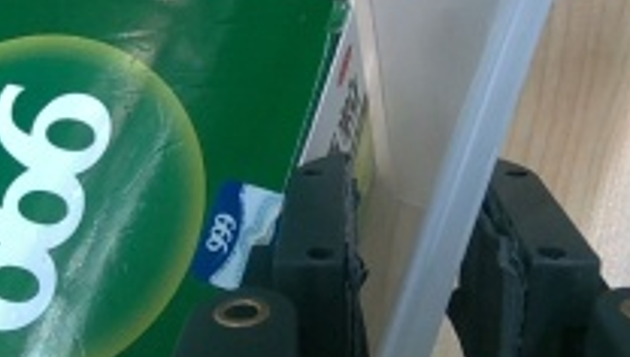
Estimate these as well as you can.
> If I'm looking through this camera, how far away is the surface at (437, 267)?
The camera is 80 mm from the surface at (437, 267).
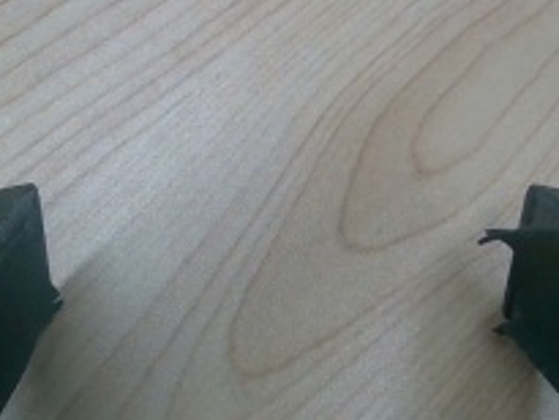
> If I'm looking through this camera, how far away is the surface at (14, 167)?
The camera is 109 mm from the surface at (14, 167).
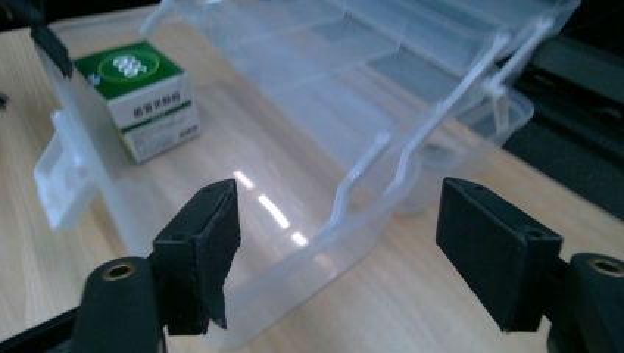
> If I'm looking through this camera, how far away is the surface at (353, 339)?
The camera is 237 mm from the surface at (353, 339).
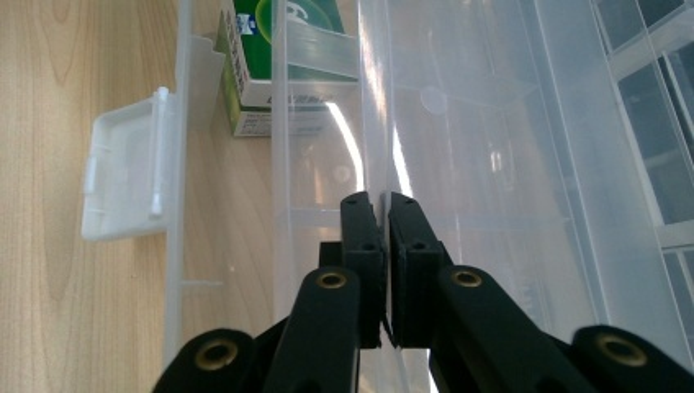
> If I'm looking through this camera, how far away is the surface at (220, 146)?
The camera is 271 mm from the surface at (220, 146).
